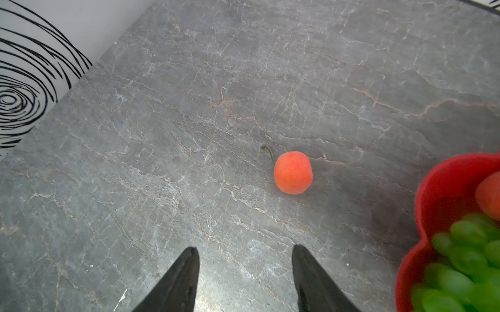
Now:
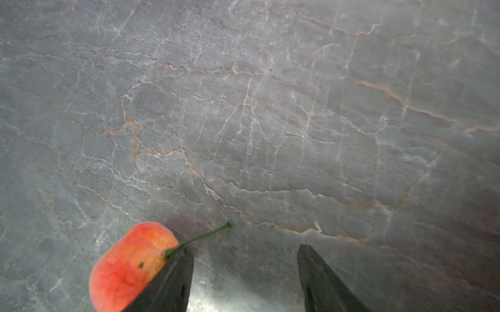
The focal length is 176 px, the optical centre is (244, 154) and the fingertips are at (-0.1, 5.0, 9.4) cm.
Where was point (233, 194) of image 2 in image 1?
[281, 139]
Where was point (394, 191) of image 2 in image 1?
[365, 141]
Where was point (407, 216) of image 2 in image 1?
[371, 153]
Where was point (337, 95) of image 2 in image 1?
[339, 94]
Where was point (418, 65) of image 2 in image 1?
[383, 82]
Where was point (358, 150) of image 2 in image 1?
[349, 121]
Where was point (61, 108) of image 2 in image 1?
[185, 91]
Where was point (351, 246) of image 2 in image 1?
[341, 166]
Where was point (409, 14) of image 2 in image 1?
[381, 57]
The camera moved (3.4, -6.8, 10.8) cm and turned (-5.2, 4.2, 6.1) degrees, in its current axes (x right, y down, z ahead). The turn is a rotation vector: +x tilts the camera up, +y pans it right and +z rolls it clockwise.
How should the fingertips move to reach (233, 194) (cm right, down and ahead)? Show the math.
Match in image 1: (281, 139)
Lens distortion: small
Corrected for the turn = (281, 139) rotated by (5.2, -4.2, -6.1) degrees = (265, 120)
Disparity in y = 120 - 194 = -74 px
Pixels from centre = 120 - 154 = -34 px
Depth = (focal length × move down - pixels from centre × move ahead) / disparity = (176 × (-6.8) - (-34) × 10.8) / (-74) = (-1196.8 - (-367.2)) / (-74) = -829.6 / (-74) = 11.2 cm
Right of the camera ≈ -0.7 cm
Down from the camera ≈ 2.4 cm
From the fingertips = (right, down, depth) - fingertips = (-0.7, 2.4, 11.2) - (-0.1, 5.0, 9.4) = (-0.6, -2.6, 1.8) cm
Between the fingers? no
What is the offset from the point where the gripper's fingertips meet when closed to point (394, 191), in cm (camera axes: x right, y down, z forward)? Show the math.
Match in image 1: (365, 141)
Lens distortion: small
Corrected for the turn = (365, 141) rotated by (5.2, -4.2, -6.1) degrees = (346, 114)
Disparity in y = 114 - 191 = -77 px
Pixels from centre = 114 - 154 = -40 px
Depth = (focal length × move down - pixels from centre × move ahead) / disparity = (176 × (-6.8) - (-40) × 10.8) / (-77) = (-1196.8 - (-432)) / (-77) = -764.8 / (-77) = 9.9 cm
Right of the camera ≈ 8.4 cm
Down from the camera ≈ 1.9 cm
From the fingertips = (right, down, depth) - fingertips = (8.4, 1.9, 9.9) - (-0.1, 5.0, 9.4) = (8.5, -3.1, 0.5) cm
Between the fingers? no
